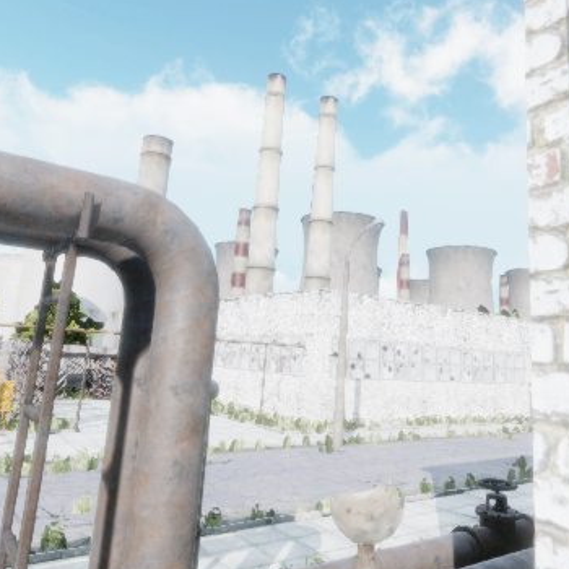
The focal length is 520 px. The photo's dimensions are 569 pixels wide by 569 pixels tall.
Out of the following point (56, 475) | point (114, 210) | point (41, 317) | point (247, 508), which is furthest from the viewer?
point (56, 475)

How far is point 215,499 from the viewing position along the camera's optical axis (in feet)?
48.2

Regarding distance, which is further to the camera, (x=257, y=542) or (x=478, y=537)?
(x=257, y=542)

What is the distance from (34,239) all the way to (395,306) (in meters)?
30.7

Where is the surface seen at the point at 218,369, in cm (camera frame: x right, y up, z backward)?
(-477, -635, -4079)

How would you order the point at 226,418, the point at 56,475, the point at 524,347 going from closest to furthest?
the point at 56,475 → the point at 226,418 → the point at 524,347

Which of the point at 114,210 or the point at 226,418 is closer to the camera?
the point at 114,210

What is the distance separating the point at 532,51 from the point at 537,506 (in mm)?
2669

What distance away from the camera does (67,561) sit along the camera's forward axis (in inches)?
406

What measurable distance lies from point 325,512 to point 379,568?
652 centimetres

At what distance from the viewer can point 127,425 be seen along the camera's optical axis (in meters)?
5.58

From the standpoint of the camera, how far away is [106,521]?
18.0 feet

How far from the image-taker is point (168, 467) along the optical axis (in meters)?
4.68

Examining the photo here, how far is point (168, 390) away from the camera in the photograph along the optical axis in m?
4.76

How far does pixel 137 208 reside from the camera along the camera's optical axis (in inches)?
183

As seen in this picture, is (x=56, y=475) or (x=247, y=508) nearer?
(x=247, y=508)

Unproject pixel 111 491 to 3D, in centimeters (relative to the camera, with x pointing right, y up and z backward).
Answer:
(-168, -203, -551)

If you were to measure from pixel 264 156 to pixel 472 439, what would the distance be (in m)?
35.0

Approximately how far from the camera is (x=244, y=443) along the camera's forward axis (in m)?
22.1

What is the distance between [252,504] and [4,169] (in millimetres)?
12272

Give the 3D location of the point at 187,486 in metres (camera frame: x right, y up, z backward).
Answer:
(-0.81, -1.73, -4.74)

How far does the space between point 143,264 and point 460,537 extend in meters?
6.51

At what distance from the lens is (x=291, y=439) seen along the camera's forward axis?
25.5m
